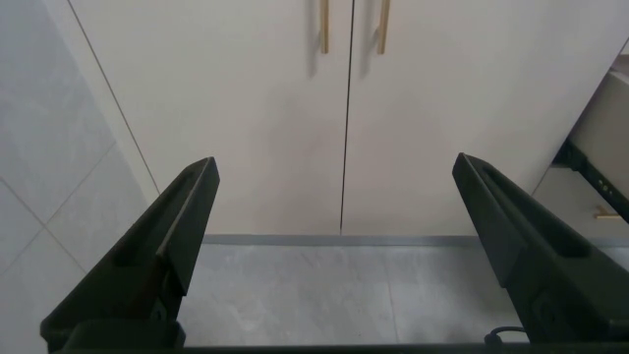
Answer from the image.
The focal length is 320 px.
Query: Quick one: depth of the cupboard doors at (x=343, y=117)? (in metres)
Result: 0.589 m
Query: What's the depth of the spot at pixel (x=159, y=45) in this frame? (in metres)
Result: 0.505 m
Query: Which lies at the greater depth: the spot at pixel (x=346, y=26) or the spot at pixel (x=330, y=304)?
Result: the spot at pixel (x=330, y=304)
Query: Which is farther from the spot the photo was taken from, the spot at pixel (x=592, y=54) or the spot at pixel (x=314, y=280)?
Result: the spot at pixel (x=314, y=280)
